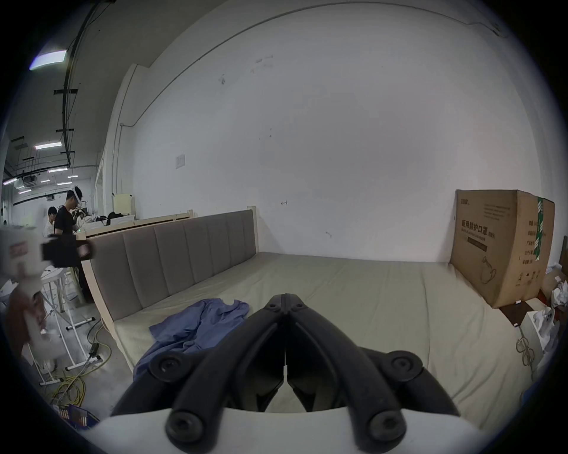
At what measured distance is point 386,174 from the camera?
91.4cm

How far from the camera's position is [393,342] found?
1.161 ft

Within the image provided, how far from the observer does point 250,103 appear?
1223mm

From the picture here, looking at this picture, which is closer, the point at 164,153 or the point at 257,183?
the point at 257,183

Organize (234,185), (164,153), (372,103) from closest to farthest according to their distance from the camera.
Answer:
(372,103) → (234,185) → (164,153)

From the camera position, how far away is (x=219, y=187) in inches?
59.72

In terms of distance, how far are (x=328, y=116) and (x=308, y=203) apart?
2.131 feet

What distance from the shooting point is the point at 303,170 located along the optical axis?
114.9 centimetres

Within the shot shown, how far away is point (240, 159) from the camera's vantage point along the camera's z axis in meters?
1.360

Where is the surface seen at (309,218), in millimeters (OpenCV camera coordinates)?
(184, -64, 1192)

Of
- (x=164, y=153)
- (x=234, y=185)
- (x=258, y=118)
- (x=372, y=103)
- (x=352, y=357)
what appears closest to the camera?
(x=352, y=357)

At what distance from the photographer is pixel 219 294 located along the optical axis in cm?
71.5

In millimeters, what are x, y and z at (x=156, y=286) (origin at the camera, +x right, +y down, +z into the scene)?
(-593, 274, 602)

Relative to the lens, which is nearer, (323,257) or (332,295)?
(332,295)

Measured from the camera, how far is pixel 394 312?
1.597 feet

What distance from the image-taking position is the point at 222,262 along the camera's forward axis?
3.319ft

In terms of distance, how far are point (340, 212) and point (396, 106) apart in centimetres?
87.2

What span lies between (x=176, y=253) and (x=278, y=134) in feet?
3.539

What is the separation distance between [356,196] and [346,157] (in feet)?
0.871

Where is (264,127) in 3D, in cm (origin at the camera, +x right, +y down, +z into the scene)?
(-15.9, -81.6, 121.1)

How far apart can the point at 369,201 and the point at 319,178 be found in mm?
367

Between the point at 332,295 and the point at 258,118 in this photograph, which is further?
the point at 258,118

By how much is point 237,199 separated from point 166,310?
1081 millimetres
